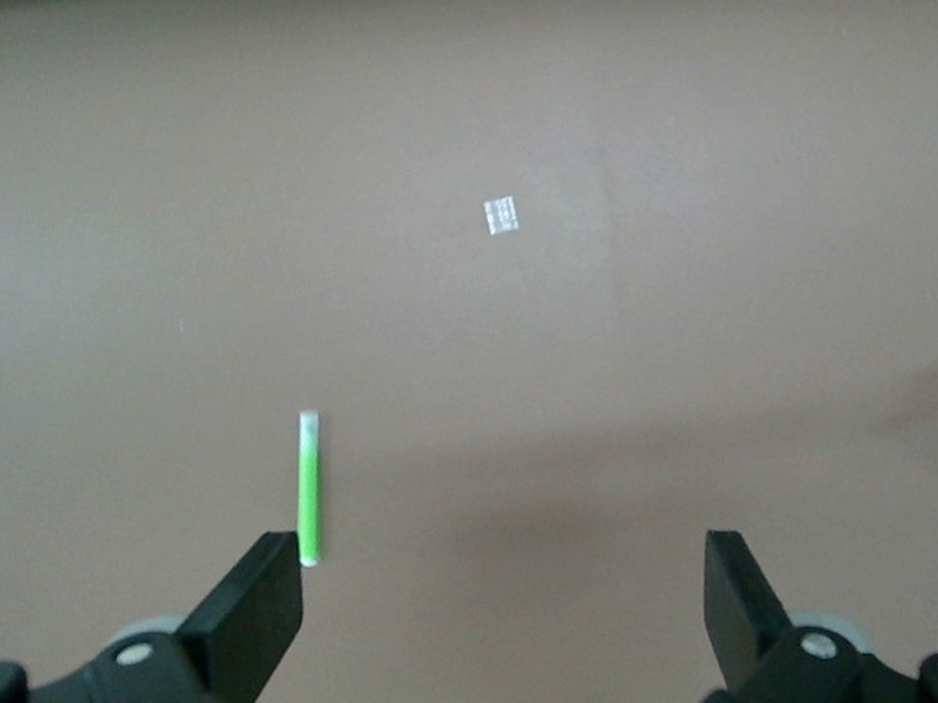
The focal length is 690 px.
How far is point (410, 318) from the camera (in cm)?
60.7
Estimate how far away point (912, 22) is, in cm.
58.4
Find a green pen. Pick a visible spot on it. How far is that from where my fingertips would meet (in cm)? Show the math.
Where the fingertips would meet: at (504, 545), depth ≈ 16.4 cm
Green pen: at (308, 488), depth ≈ 59.3 cm
Forward = object depth - fingertip depth = 59.3 - 16.4 = 42.9 cm
Right of the fingertips ≈ -19.8 cm
Down from the fingertips ≈ 11.3 cm
Straight-line distance = sqrt(forward^2 + right^2 + down^2) = sqrt(42.9^2 + (-19.8)^2 + 11.3^2) = 48.6 cm
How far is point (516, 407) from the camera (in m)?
0.600
